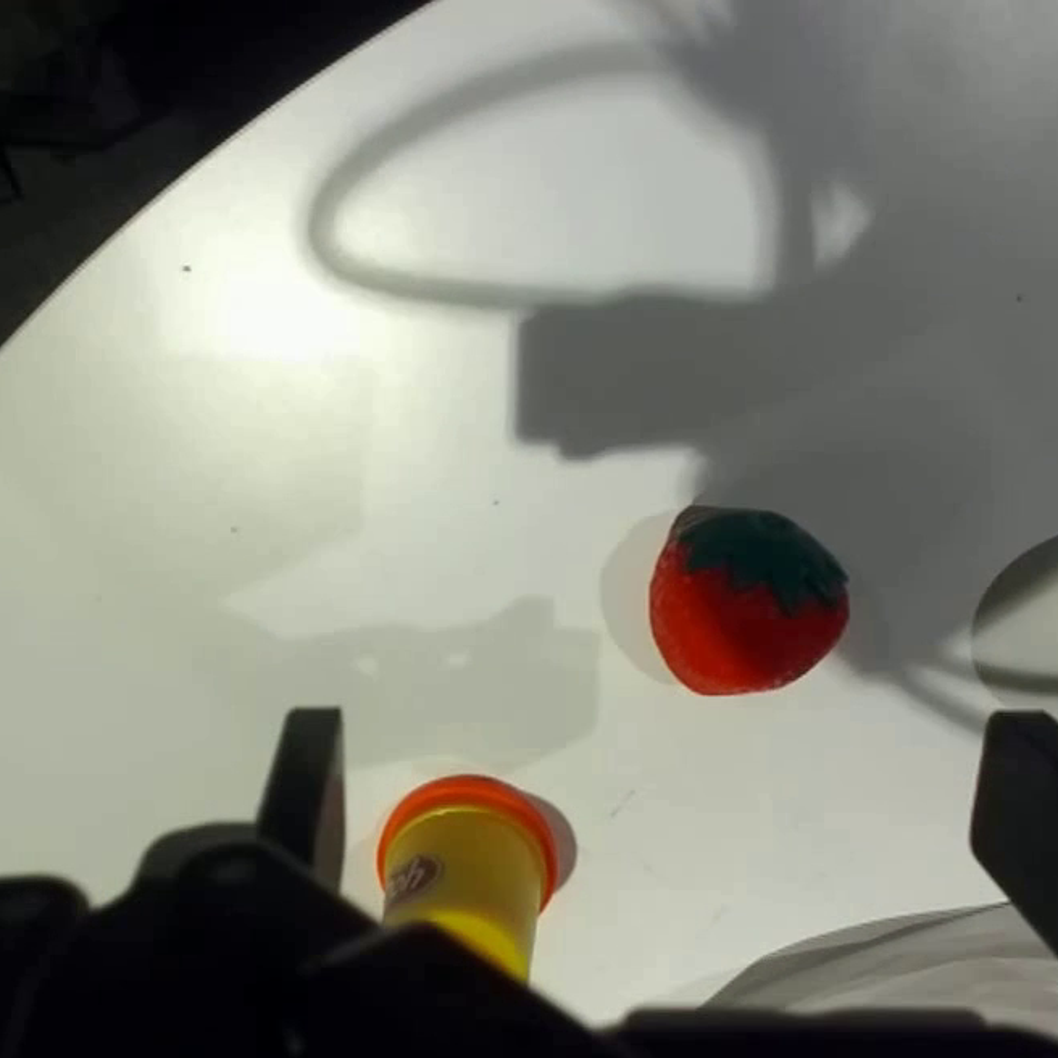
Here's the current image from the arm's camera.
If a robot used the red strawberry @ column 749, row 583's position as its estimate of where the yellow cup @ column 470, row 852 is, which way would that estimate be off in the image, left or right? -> right
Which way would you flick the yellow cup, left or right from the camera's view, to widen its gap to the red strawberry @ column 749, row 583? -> left
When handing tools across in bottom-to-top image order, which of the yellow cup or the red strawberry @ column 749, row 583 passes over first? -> the yellow cup
